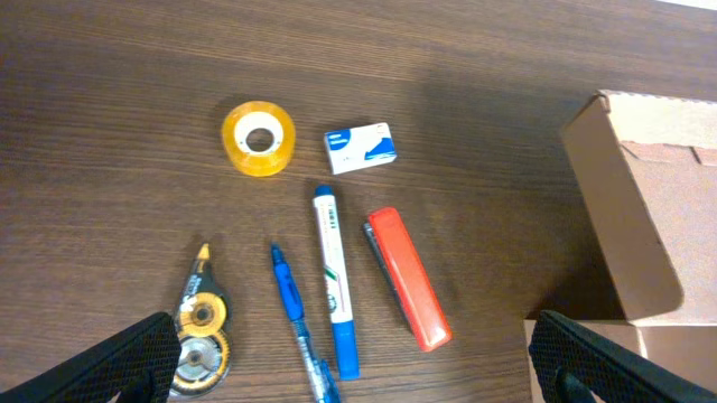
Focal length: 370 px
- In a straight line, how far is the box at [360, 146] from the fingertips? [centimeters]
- Around 21.1 cm, I'd say.
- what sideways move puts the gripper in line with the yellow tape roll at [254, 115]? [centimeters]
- Something like 8.0 cm to the left.
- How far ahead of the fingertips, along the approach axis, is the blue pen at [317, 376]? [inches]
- Approx. 4.0 in.
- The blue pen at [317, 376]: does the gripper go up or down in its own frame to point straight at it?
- Move the gripper down.
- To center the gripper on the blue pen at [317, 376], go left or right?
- Left, that's it.
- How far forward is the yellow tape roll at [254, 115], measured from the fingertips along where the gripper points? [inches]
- Around 8.3 in forward.
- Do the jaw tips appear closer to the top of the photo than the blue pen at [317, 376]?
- Yes.
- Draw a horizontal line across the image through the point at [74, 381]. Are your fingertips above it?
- Yes.
